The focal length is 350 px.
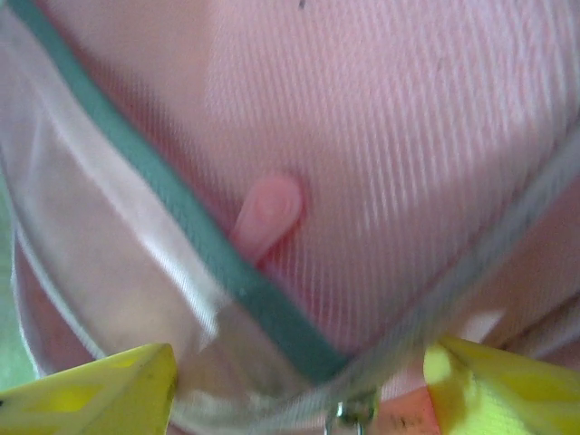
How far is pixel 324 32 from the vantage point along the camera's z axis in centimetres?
8.6

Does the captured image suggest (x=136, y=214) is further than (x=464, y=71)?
Yes

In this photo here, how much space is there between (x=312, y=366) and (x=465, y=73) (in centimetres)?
7.4

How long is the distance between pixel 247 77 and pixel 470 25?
5.3cm

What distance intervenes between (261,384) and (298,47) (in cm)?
8.6

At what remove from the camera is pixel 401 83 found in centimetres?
7.9

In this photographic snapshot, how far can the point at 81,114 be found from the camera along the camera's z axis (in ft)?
0.367

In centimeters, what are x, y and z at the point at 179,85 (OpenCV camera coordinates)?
(-3.3, -3.9, 10.3)

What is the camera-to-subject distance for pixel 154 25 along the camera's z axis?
0.108 metres

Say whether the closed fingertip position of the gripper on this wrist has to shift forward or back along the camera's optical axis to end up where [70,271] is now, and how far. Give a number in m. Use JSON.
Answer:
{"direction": "forward", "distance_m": 0.021}

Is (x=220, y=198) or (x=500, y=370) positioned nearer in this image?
(x=500, y=370)

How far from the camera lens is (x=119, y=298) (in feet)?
0.351

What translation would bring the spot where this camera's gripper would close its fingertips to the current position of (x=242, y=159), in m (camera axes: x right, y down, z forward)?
(-0.015, -0.052, 0.001)

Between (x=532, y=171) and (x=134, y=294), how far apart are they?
0.349ft

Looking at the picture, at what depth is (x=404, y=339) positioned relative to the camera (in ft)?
0.263

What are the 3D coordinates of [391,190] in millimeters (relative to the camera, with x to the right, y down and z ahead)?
(22, -6, 80)

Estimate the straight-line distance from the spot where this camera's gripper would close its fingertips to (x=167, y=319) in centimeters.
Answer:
3.9

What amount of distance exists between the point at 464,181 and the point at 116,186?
9.5 centimetres

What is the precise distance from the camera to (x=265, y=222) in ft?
0.288

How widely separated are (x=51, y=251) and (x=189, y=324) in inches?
2.36

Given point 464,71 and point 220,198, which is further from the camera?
point 220,198

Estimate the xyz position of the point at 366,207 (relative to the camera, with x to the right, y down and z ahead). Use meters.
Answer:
(0.017, -0.003, 0.082)

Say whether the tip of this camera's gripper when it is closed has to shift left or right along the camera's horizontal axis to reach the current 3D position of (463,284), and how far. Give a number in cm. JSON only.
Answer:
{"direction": "right", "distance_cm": 3.5}

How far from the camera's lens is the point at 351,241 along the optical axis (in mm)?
83

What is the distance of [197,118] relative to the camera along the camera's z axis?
9.9 cm
